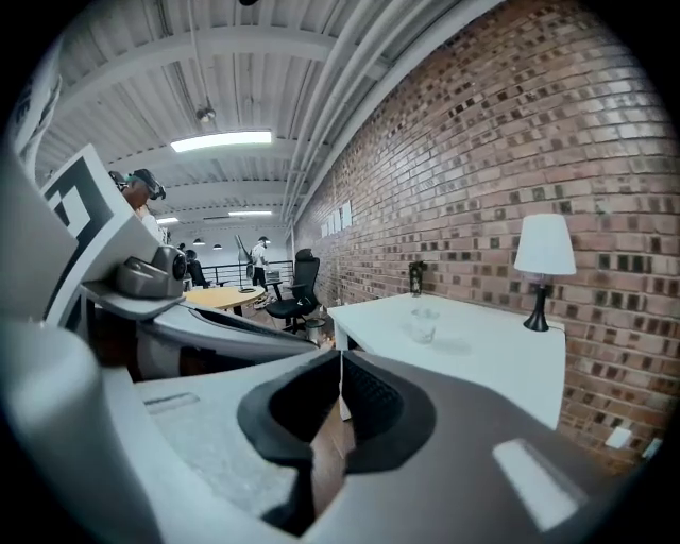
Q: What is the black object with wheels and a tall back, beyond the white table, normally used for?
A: Sitting at a desk
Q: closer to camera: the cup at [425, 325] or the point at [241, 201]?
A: cup at [425, 325]
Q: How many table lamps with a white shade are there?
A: Just one
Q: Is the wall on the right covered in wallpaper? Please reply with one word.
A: No
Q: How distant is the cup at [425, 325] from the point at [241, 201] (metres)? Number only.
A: 5.46
